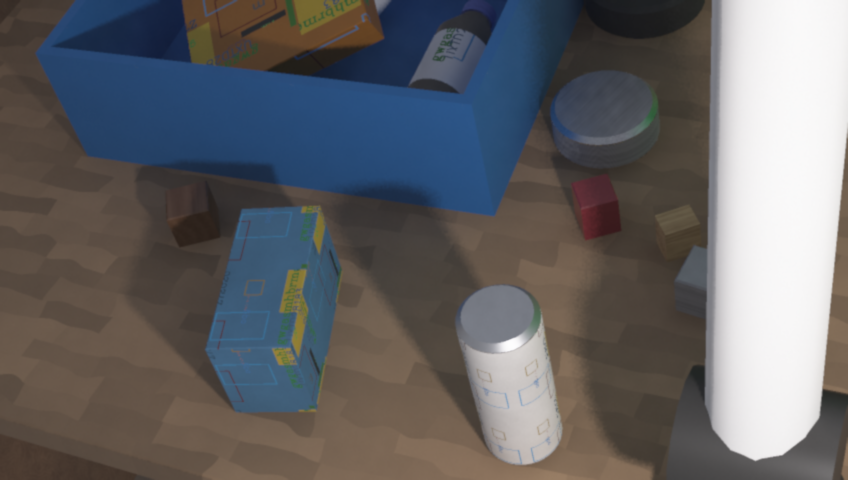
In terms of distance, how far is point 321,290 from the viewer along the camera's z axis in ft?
3.261

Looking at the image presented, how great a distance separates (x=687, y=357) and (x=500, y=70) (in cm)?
25.7

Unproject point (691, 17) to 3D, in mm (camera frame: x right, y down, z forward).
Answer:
(229, -191, 1166)

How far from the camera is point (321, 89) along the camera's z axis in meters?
1.021

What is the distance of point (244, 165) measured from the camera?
1128 millimetres

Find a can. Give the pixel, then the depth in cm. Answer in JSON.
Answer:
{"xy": [605, 119], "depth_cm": 106.4}

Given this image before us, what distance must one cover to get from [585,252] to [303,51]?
282mm

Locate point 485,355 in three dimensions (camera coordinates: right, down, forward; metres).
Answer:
(0.037, 0.069, 0.818)

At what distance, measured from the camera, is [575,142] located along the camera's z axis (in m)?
1.061

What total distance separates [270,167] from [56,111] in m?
0.255

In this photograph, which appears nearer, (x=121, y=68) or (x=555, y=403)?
(x=555, y=403)

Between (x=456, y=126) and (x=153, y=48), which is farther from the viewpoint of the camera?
(x=153, y=48)

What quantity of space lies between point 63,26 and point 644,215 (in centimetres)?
50.1

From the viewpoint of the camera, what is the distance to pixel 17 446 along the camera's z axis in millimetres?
1579

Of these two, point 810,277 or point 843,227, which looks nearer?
point 810,277

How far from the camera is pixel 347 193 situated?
1.109 metres

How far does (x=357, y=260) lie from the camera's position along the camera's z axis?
41.74 inches

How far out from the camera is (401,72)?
1.194 m

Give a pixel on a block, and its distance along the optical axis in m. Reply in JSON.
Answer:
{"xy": [677, 232], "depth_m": 0.983}
